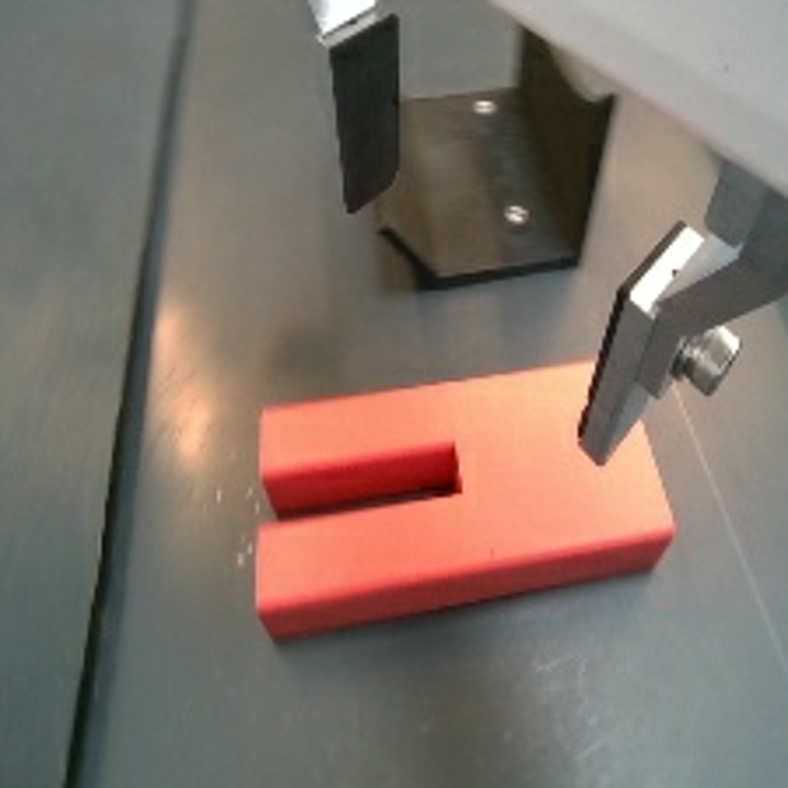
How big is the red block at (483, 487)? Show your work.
Real size ≈ 15.1 cm
Opposite edges: (275, 522), (651, 460)
Apparent size = √((651 - 275)² + (522 - 460)²) = 381 px
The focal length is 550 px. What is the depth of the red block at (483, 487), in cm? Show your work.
Distance = focal length × real size / apparent size = 550 × 15.1 / 381 = 21.8 cm
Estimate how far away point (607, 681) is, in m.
0.198
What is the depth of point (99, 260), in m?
0.257
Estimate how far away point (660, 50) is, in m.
0.064
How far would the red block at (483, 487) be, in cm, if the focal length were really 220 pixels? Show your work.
Distance = focal length × real size / apparent size = 220 × 15.1 / 381 = 8.7 cm
